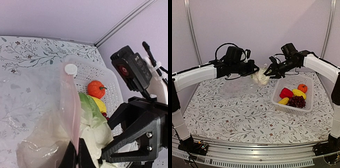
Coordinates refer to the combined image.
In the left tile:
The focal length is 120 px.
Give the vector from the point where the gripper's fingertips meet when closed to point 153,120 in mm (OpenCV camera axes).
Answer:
(80, -12, 14)

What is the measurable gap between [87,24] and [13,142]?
1.940 feet

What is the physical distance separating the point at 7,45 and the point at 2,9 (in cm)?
13.3

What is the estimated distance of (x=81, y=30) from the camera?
59.1 centimetres

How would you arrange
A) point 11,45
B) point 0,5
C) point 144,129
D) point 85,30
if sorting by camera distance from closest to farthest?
1. point 144,129
2. point 0,5
3. point 11,45
4. point 85,30

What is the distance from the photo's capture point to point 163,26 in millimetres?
492

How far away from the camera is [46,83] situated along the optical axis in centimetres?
40.0

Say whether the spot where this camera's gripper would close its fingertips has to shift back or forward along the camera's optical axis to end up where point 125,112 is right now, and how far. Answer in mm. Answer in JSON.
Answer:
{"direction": "forward", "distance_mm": 68}

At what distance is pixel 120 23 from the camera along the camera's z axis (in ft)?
2.094

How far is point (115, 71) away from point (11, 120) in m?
0.633

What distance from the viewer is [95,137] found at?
0.117 meters

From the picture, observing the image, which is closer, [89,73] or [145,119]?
[145,119]

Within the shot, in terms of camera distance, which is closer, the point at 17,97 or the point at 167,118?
the point at 167,118

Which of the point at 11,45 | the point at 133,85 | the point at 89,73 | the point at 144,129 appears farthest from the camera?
the point at 89,73

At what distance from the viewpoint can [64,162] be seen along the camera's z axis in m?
0.060

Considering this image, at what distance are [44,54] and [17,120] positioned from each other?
0.280 metres

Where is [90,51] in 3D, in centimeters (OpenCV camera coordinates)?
(3.9, -19.1, 68.0)

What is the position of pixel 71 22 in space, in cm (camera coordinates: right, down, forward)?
(-5.6, -28.3, 49.9)

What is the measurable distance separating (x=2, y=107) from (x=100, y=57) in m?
0.606

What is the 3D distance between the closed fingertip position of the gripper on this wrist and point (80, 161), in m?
0.032

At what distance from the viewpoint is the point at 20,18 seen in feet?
1.129

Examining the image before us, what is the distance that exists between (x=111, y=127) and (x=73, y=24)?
1.651ft

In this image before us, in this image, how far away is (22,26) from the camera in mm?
382

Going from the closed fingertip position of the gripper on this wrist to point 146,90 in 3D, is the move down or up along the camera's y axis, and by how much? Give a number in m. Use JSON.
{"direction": "up", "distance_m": 0.041}

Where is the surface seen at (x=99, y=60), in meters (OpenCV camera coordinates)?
(0.090, -0.137, 0.693)

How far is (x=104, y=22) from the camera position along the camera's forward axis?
1.964 ft

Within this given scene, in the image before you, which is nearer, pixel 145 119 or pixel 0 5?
pixel 145 119
